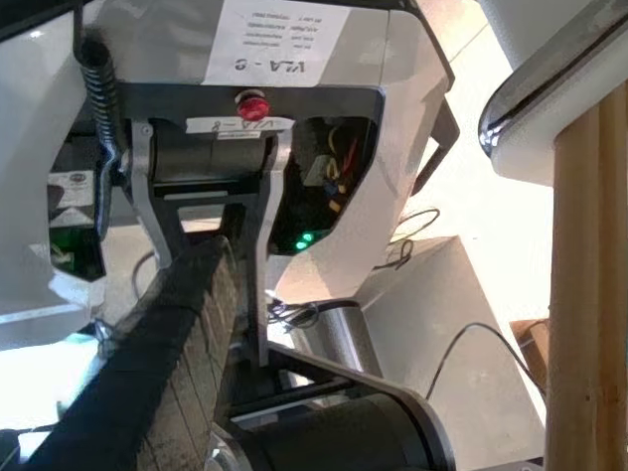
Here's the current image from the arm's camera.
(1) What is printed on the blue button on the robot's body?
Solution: The button is red, not blue.
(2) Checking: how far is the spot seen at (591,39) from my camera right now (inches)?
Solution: 3.5 inches
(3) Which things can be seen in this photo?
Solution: Robot parts, a button, cables, paper labels, a wooden post
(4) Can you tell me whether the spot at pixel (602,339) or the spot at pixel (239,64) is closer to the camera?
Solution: the spot at pixel (602,339)
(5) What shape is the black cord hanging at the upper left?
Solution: It is coiled into a spiral like a spring.
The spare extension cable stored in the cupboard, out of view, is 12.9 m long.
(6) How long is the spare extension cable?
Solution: 12.9 m
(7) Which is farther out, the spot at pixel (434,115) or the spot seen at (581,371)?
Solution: the spot at pixel (434,115)
